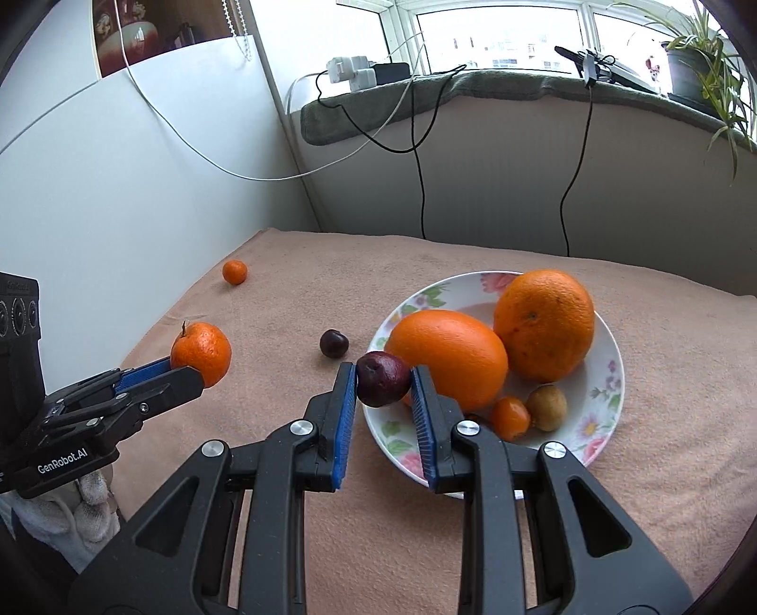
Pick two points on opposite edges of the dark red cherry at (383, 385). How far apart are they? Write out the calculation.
Real size ≈ 2.3 cm
Edges: (383, 351), (383, 406)
Apparent size = 406 - 351 = 55 px
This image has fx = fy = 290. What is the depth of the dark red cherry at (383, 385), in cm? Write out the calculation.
Distance = focal length × real size / apparent size = 290 × 2.3 / 55 = 12.1 cm
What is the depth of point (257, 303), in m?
0.334
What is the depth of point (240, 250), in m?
0.461
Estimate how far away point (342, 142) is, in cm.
45.8
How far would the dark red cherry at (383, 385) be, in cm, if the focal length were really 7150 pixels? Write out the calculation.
Distance = focal length × real size / apparent size = 7150 × 2.3 / 55 = 299.0 cm
